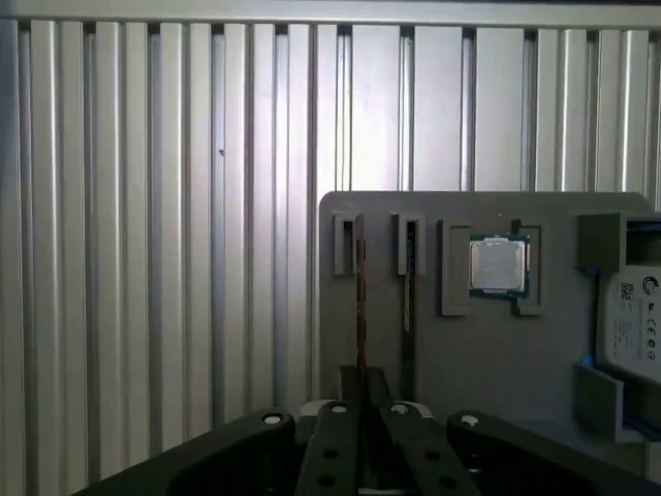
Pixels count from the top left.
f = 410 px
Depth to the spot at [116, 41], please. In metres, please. 0.251 metres.
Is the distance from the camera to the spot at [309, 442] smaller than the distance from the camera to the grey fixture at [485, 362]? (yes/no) Yes.
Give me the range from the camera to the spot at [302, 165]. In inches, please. 10.0 inches.
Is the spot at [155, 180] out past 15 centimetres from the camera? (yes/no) Yes.
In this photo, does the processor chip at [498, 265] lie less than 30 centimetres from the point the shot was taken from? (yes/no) Yes.
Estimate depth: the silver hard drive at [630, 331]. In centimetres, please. 22.0 centimetres.
